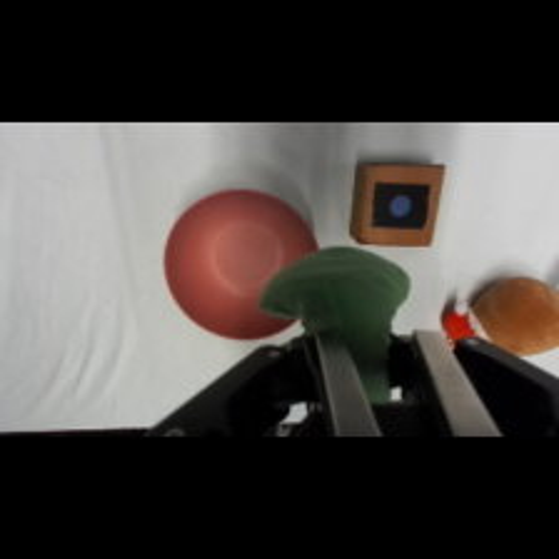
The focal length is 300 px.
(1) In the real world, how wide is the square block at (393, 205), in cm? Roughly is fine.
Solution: 9cm
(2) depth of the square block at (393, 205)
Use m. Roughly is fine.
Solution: 0.33m
